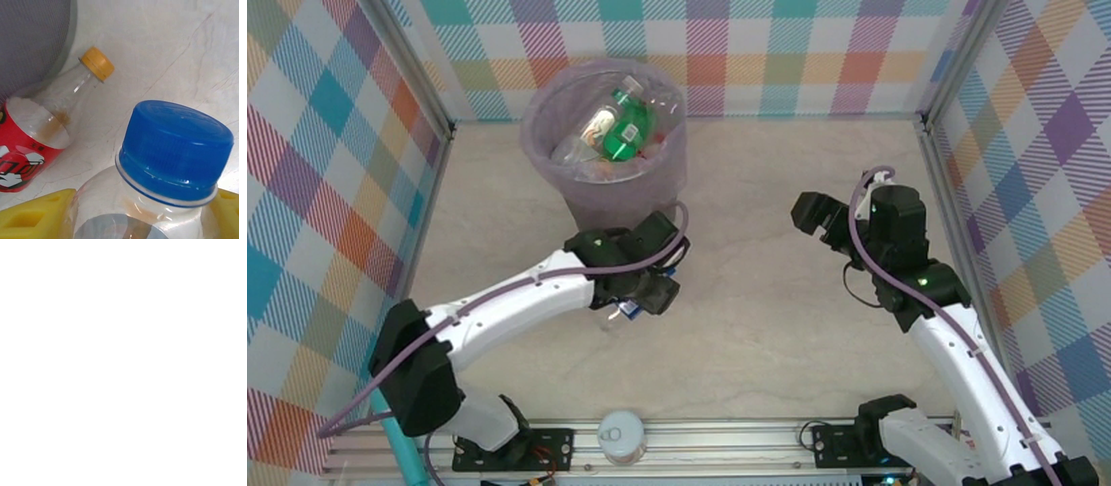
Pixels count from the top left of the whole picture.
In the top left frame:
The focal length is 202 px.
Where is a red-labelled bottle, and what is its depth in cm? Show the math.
Pixel: (32, 139)
Edges: (5, 102), (58, 155)
Apparent span = sqrt((58 - 5)^2 + (155 - 102)^2) = 75 px
Actual span: about 6.6 cm
Distance = focal length * actual span / apparent span = 202 * 6.6 / 75 = 17.8 cm
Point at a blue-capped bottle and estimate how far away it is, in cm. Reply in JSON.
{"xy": [175, 148], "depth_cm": 6.8}
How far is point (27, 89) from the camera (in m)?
0.192
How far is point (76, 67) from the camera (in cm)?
18.6
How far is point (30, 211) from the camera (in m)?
0.070
